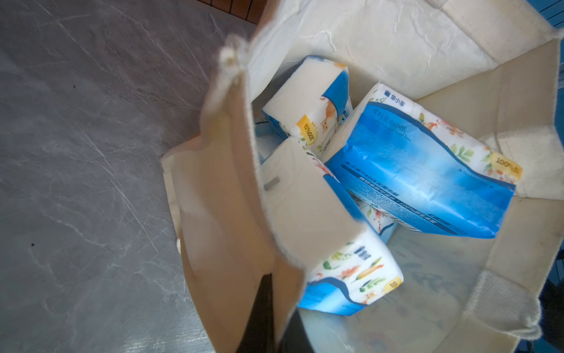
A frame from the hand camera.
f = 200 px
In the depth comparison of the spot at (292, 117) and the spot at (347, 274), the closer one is the spot at (347, 274).
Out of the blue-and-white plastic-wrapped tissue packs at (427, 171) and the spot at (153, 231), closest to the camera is the blue-and-white plastic-wrapped tissue packs at (427, 171).
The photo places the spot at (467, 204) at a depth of 6 inches.
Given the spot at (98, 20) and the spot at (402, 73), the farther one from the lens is the spot at (98, 20).
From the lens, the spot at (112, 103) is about 12 inches away.
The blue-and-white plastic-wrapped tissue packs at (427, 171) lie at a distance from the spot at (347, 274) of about 4 inches.
